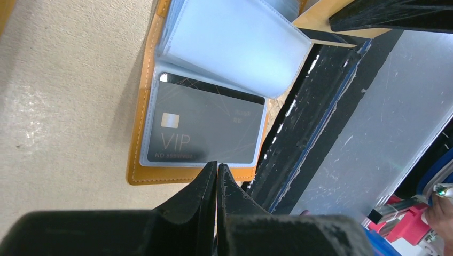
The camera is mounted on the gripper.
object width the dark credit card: 53 millimeters.
